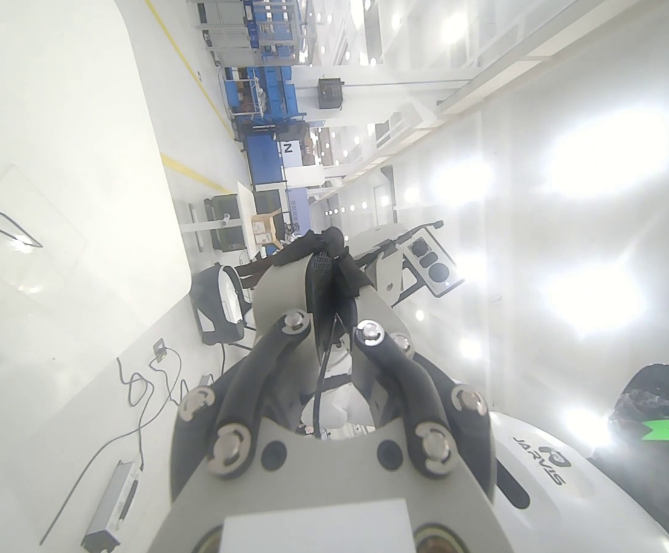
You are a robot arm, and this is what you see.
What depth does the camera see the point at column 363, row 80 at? 5.343 m
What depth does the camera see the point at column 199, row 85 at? 3.574 m
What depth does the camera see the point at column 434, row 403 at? 0.072 m
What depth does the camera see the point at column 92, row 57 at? 0.410 m
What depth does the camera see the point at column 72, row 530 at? 1.032 m
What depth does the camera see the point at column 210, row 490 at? 0.060 m
